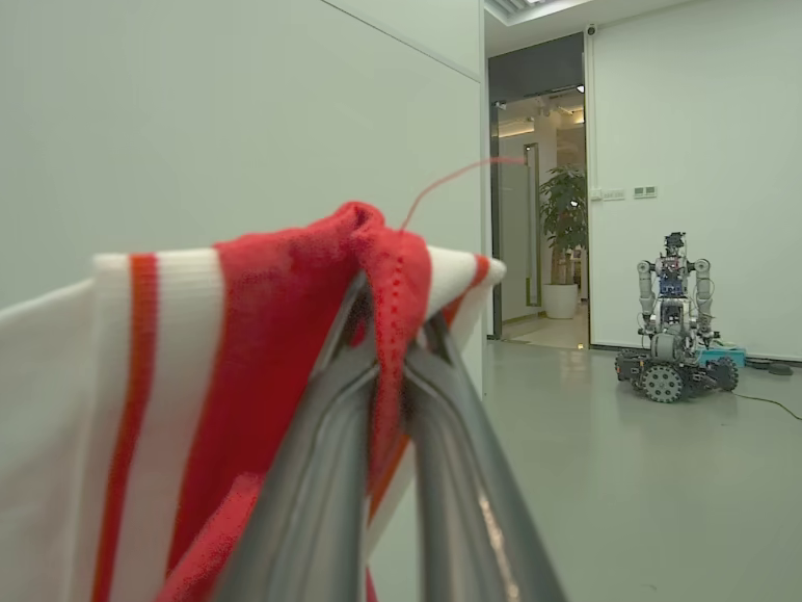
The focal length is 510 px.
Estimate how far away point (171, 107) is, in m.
0.528
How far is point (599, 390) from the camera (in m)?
2.664
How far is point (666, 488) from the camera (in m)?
1.608
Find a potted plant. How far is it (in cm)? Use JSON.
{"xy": [562, 225], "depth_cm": 414.9}
